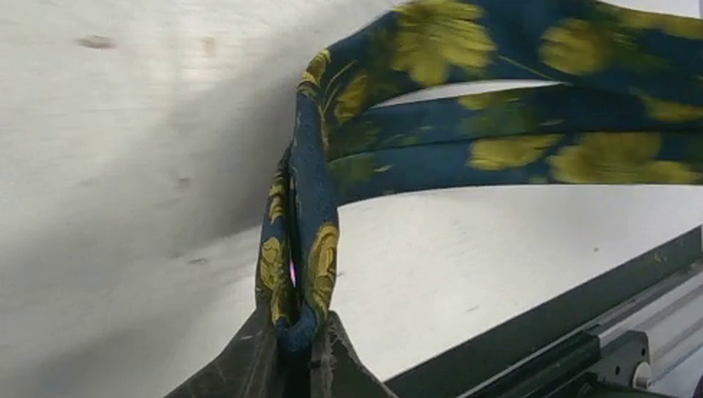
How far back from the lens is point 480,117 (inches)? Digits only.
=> 11.0
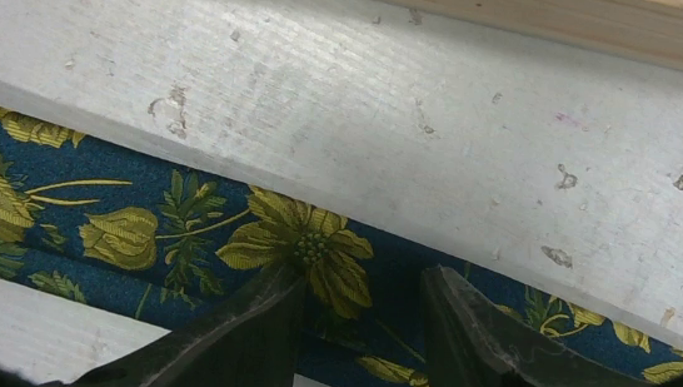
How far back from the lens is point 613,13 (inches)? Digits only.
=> 4.6
